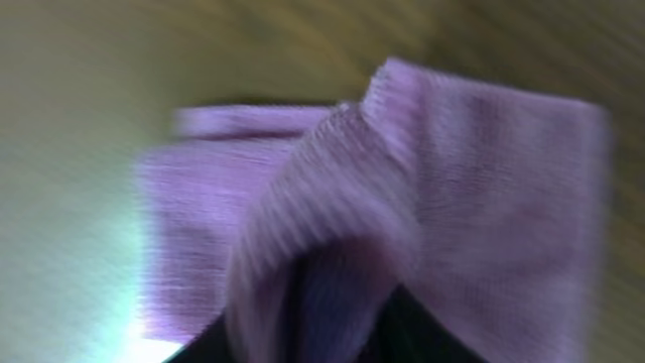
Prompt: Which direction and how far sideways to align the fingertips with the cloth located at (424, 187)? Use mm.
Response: 44 millimeters right.

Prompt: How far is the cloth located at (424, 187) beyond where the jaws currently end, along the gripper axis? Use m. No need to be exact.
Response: Still 0.05 meters.

